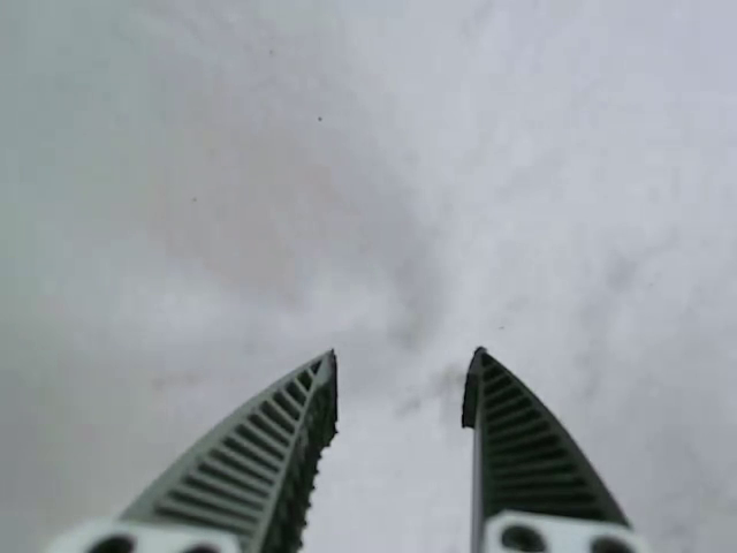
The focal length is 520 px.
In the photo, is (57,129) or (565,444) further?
(57,129)

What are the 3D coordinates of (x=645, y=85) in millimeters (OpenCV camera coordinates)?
(66, -46, 125)

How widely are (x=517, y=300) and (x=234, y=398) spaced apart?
0.080 meters

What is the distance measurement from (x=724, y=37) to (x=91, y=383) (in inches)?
7.11

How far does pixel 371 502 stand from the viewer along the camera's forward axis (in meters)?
0.148

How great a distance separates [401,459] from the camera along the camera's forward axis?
14.5cm

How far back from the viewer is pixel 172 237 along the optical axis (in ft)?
0.431

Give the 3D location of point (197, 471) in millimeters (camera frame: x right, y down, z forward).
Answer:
(-28, 32, 86)

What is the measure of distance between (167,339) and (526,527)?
0.327ft

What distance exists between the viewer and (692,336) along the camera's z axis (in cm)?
13.9

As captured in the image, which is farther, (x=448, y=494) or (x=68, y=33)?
(x=448, y=494)

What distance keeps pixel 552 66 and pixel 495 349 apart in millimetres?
71

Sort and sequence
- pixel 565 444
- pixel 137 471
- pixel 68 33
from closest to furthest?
1. pixel 565 444
2. pixel 68 33
3. pixel 137 471

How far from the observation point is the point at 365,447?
0.473 feet

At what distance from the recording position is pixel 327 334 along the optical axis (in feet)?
0.450

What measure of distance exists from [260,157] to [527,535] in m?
0.098

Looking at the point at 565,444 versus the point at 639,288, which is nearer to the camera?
the point at 565,444

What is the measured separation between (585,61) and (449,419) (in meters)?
0.097

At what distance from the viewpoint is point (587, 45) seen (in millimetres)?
123

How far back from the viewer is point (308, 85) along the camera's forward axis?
124 mm

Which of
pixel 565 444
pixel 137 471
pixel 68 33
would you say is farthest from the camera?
pixel 137 471

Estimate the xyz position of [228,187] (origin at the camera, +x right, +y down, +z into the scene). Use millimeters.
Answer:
(-34, -22, 129)

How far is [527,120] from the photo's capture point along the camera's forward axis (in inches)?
4.97
